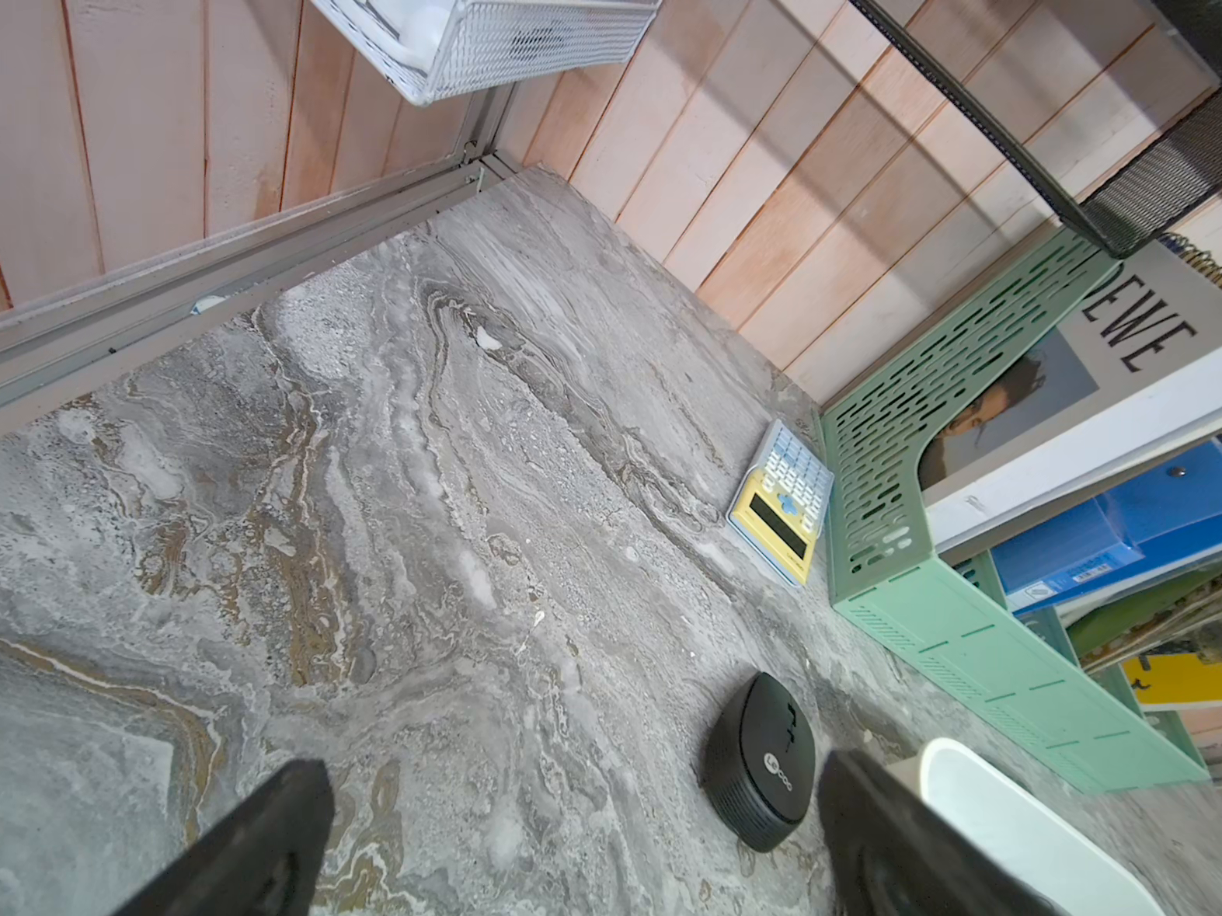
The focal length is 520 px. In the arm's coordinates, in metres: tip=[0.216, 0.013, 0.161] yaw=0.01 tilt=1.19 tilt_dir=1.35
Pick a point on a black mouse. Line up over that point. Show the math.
Black mouse: pixel (761, 749)
Spot straight below the gripper: (381, 847)
Error right in the image ≈ 0.181 m
Error up in the image ≈ 0.044 m
Image right, in the arm's axes = (cos(yaw), sin(yaw)) = (cos(0.01), sin(0.01)) = (1.000, 0.010)
Image up, in the arm's axes = (-sin(yaw), cos(yaw)) = (-0.010, 1.000)
Move = error right × image right + error up × image up = 0.181 × (1.000, 0.010) + 0.044 × (-0.010, 1.000) = (0.181, 0.046) m
New position = tip + move = (0.216, 0.013) + (0.181, 0.046) = (0.397, 0.059) m
Distance to move = √(0.181² + 0.046²) = 0.187 m
Lined up before moving (within 0.02 m)? 0.187 ≥ 0.02, so no
